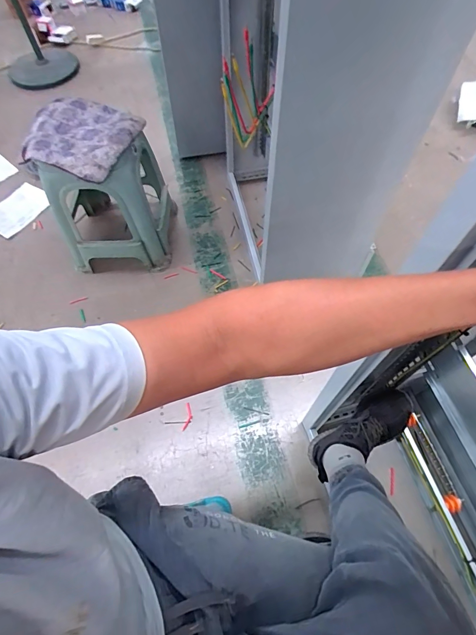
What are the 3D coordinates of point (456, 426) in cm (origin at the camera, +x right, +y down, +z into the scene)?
(40.5, 20.2, 65.6)

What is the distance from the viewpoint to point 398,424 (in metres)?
0.80

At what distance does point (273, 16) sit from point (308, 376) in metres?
1.15

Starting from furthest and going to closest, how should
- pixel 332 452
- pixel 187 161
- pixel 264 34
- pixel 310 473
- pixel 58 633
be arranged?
pixel 187 161 → pixel 264 34 → pixel 310 473 → pixel 332 452 → pixel 58 633

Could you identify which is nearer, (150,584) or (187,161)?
(150,584)

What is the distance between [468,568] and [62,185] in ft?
4.74

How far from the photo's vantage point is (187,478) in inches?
41.81

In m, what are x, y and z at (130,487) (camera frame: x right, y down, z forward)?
(-0.154, 0.243, 0.507)

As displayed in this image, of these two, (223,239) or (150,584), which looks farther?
(223,239)

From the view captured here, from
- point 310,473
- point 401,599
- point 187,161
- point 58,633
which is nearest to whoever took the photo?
point 58,633

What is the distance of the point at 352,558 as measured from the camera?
1.490 ft

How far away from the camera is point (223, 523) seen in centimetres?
50.4

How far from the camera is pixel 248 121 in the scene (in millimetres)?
1037

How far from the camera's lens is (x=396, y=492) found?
1.03 m

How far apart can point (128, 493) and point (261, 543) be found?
202 mm

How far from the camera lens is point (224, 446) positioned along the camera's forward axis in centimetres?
110.2

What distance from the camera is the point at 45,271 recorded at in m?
1.59

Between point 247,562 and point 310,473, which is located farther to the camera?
point 310,473

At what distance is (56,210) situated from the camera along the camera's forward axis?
130.5cm

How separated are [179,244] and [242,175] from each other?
1.497 ft

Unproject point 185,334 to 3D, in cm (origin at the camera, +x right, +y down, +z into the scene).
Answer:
(-4.6, 1.5, 31.1)

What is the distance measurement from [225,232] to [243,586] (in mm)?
1269

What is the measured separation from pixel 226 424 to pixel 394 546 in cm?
72.7
